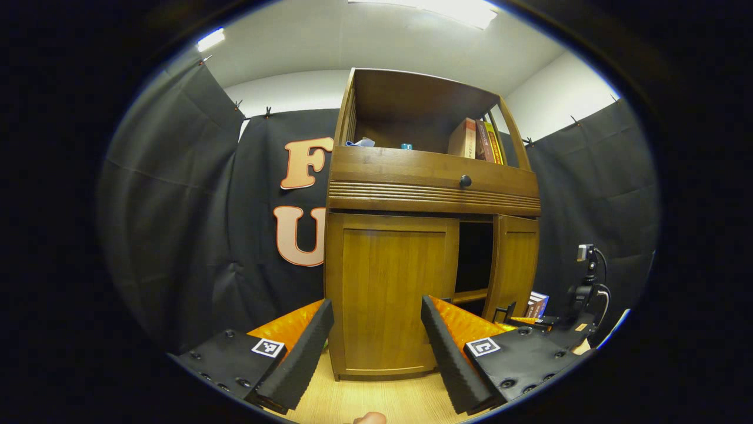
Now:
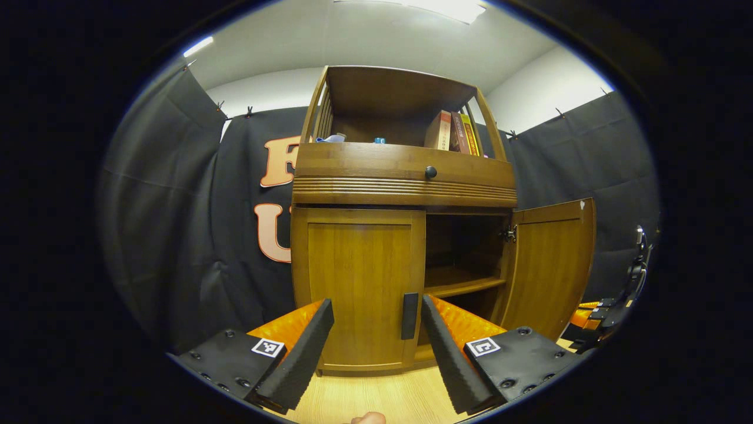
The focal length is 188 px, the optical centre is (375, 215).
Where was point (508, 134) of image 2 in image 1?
[525, 141]
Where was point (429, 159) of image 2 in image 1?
[463, 168]
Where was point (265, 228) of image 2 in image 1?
[284, 230]
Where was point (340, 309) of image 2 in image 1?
[371, 314]
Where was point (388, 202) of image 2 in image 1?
[425, 209]
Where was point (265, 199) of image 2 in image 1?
[285, 202]
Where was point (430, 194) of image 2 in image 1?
[463, 202]
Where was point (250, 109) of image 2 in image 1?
[269, 110]
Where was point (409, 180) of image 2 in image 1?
[444, 188]
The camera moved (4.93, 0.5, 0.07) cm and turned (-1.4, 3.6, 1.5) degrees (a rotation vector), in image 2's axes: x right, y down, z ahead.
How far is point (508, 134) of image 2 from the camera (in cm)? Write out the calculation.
Match in image 1: (525, 141)
Lens distortion: too large to triangulate
Estimated depth ≈ 109.3 cm
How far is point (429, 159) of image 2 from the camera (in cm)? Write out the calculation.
Match in image 1: (463, 168)
Lens distortion: too large to triangulate
Estimated depth ≈ 39.0 cm
